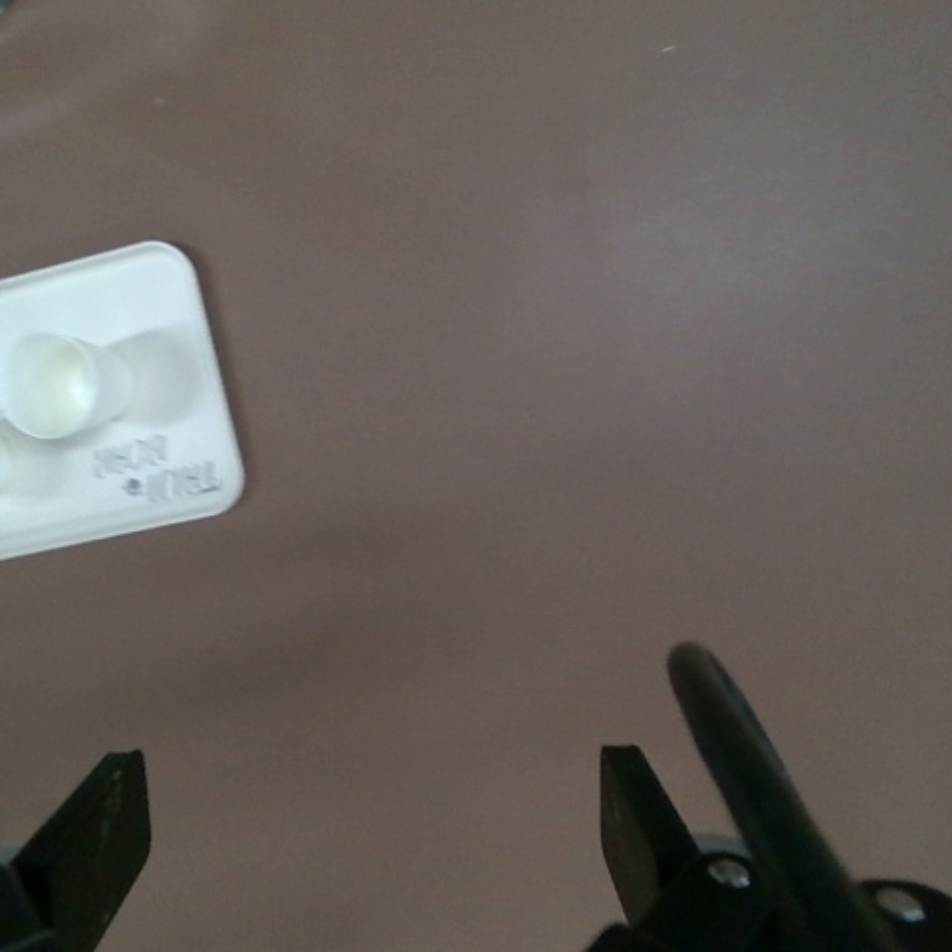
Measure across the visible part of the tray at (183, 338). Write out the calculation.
True span: about 22.4 cm
Edge pixels: (4, 280), (69, 546)
Span in pixels = sqrt((69 - 4)^2 + (546 - 280)^2) = 274 px
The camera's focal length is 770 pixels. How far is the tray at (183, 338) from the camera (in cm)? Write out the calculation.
Distance = focal length * true span / span in pixels = 770 * 22.4 / 274 = 62.9 cm
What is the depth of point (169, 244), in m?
0.605
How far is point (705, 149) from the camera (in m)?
0.554
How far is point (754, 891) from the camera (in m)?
0.099
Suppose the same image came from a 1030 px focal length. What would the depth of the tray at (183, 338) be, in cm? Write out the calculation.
Distance = focal length * true span / span in pixels = 1030 * 22.4 / 274 = 84.2 cm
